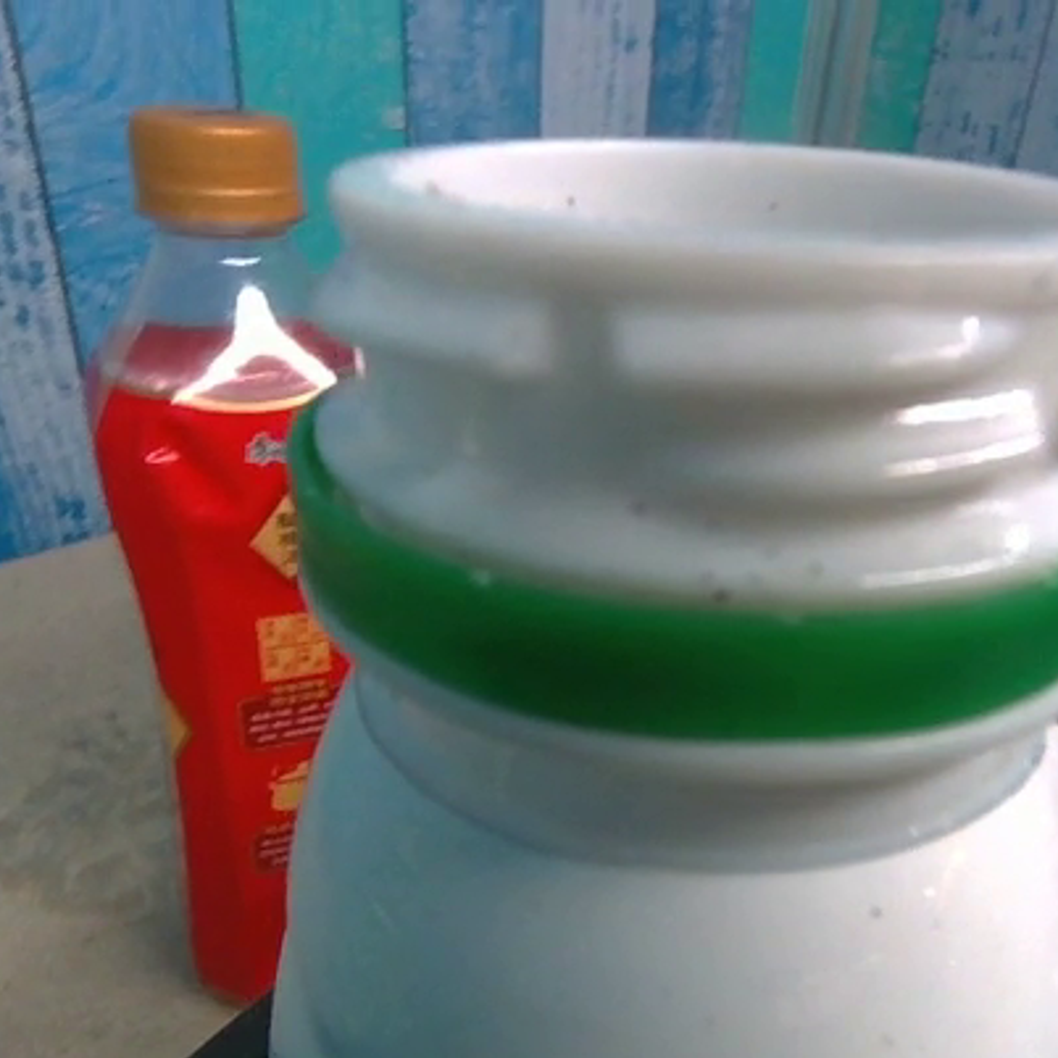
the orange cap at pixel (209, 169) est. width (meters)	0.029
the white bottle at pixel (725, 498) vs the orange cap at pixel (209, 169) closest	white bottle
